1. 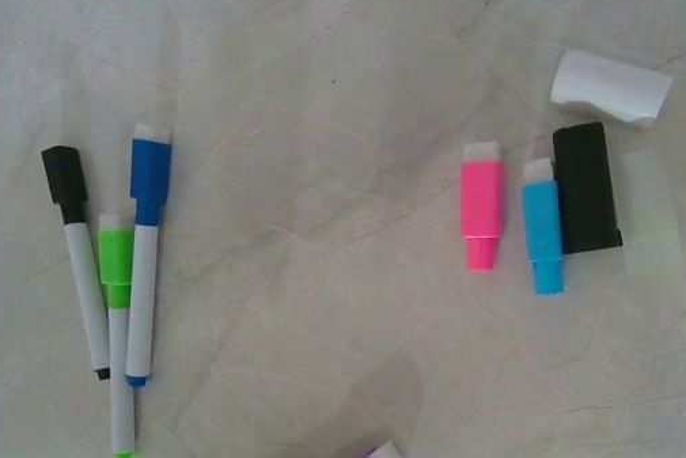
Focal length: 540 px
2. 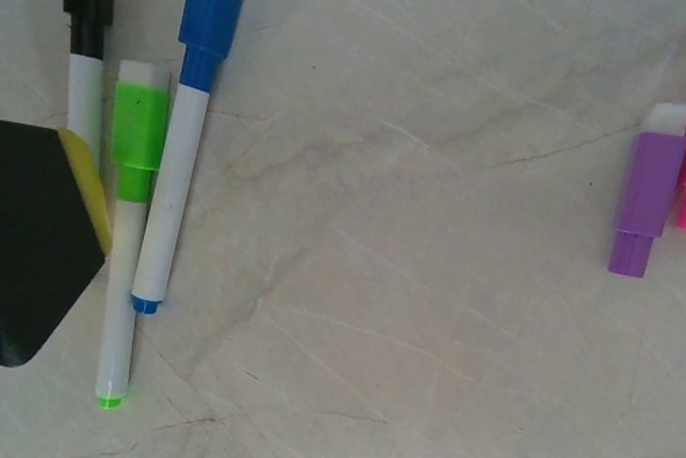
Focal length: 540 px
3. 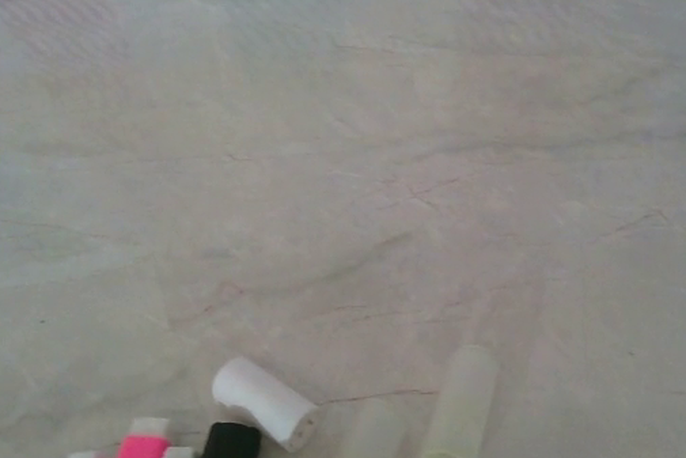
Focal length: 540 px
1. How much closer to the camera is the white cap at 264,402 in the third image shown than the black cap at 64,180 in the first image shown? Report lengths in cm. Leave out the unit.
8.6
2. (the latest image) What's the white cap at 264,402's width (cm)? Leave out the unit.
1.4
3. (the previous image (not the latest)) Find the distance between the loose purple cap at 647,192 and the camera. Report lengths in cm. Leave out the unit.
12.9
